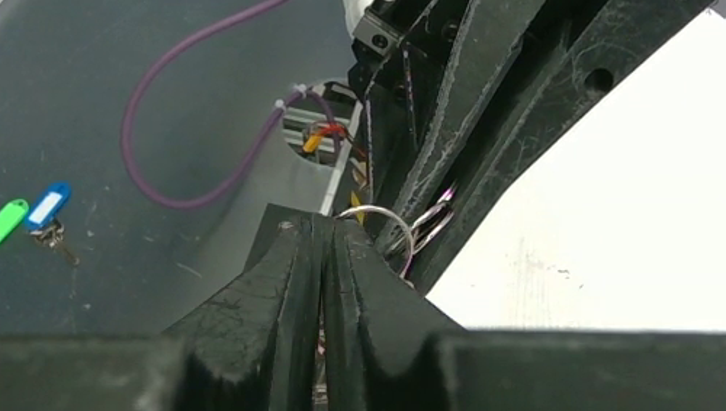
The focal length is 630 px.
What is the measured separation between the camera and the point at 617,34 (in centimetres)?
16.6

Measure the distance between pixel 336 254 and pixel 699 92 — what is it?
0.58 m

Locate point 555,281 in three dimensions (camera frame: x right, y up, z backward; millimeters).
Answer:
(148, -57, -501)

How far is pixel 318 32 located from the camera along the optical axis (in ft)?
2.06

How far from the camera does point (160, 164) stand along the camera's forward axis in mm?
552

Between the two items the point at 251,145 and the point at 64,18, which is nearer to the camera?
the point at 251,145

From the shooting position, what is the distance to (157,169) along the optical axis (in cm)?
55.0

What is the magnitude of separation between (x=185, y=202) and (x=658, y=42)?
1.424ft

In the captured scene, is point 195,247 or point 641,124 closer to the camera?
point 195,247

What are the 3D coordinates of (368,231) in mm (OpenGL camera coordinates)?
(1, -7, -179)

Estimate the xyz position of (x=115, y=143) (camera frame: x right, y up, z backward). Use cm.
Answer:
(-22.6, 5.7, -56.3)

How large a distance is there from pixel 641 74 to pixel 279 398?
2.003ft

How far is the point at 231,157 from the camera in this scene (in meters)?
0.56

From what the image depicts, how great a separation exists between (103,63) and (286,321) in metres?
0.60

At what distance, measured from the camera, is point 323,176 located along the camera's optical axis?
1.785ft

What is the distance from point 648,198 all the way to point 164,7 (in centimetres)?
50.7

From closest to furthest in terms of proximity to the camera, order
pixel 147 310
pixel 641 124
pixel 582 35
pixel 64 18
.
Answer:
pixel 582 35 < pixel 147 310 < pixel 641 124 < pixel 64 18

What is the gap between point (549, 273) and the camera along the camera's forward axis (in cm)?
50.3

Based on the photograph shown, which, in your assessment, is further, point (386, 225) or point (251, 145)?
point (251, 145)

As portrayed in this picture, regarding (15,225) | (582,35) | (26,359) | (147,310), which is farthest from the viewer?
(15,225)

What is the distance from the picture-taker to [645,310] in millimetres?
489

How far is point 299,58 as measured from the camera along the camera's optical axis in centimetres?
61.3

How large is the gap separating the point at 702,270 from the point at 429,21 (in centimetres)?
40.8
